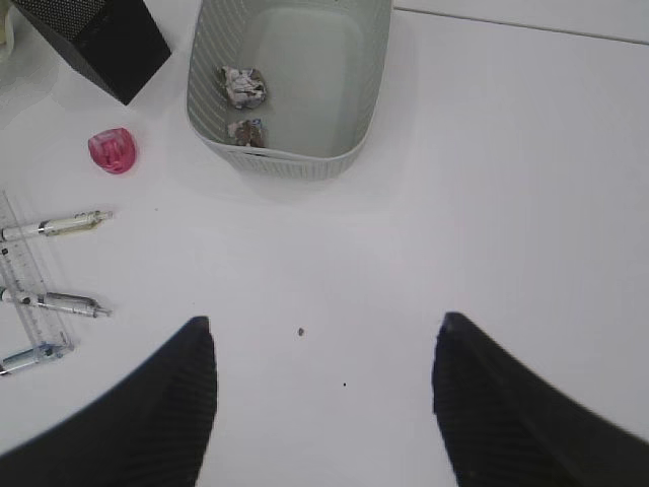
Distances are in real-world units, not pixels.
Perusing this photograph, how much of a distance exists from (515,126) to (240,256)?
290mm

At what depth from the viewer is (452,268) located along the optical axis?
17.85 inches

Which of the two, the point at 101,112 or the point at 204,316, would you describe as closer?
the point at 204,316

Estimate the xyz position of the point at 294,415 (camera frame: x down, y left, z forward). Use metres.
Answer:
(0.164, 0.027, 0.427)

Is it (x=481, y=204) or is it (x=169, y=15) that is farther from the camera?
(x=169, y=15)

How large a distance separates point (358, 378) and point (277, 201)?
176mm

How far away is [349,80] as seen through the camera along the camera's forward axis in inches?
19.40

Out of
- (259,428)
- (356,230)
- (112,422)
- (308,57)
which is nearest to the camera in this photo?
(112,422)

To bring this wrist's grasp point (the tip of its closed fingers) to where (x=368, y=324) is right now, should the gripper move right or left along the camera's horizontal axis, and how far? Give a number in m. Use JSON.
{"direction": "right", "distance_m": 0.039}

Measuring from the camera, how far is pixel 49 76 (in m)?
0.499

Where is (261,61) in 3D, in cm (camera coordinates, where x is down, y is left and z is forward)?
(-16.2, 6.5, 49.9)

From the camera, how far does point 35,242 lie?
46.0 cm

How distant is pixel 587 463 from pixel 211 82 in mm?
440

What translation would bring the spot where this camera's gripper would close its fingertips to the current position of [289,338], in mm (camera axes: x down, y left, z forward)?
(76, 31, 320)

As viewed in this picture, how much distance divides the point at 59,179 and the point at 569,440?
19.78 inches

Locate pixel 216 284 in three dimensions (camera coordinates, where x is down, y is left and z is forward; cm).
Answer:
(5.5, 10.0, 45.2)

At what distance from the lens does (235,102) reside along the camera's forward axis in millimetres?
470

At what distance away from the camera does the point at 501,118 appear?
485 millimetres

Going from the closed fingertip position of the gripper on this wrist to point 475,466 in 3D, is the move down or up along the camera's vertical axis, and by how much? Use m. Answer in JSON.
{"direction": "down", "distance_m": 0.019}

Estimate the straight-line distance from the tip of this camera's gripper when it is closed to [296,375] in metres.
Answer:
0.332

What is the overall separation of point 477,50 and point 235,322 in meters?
0.354

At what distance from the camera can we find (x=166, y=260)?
458mm

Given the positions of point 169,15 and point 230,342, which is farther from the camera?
point 169,15

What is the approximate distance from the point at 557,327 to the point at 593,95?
0.228 metres

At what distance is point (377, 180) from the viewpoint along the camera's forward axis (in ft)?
1.553

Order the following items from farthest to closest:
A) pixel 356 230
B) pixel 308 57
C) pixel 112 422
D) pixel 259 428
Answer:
pixel 308 57 > pixel 356 230 > pixel 259 428 > pixel 112 422

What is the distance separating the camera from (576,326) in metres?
0.441
